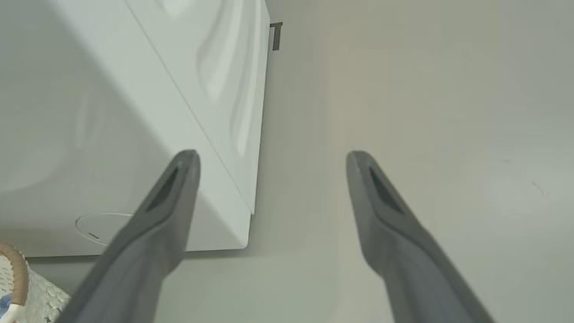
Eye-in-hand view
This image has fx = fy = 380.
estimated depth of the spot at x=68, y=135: 10.0 in
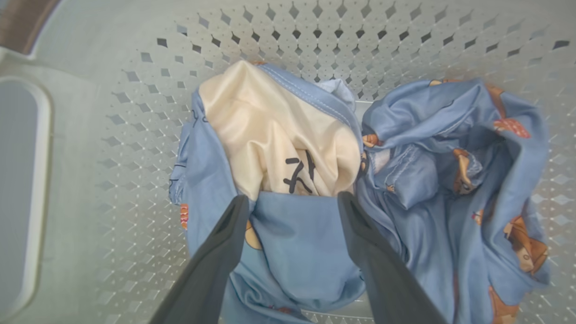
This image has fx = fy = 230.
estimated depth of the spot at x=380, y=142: 6.6 in
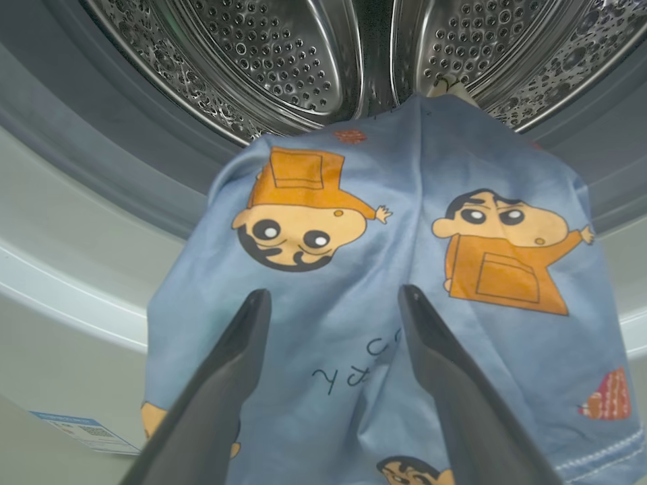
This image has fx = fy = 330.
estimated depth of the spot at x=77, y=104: 4.8 in
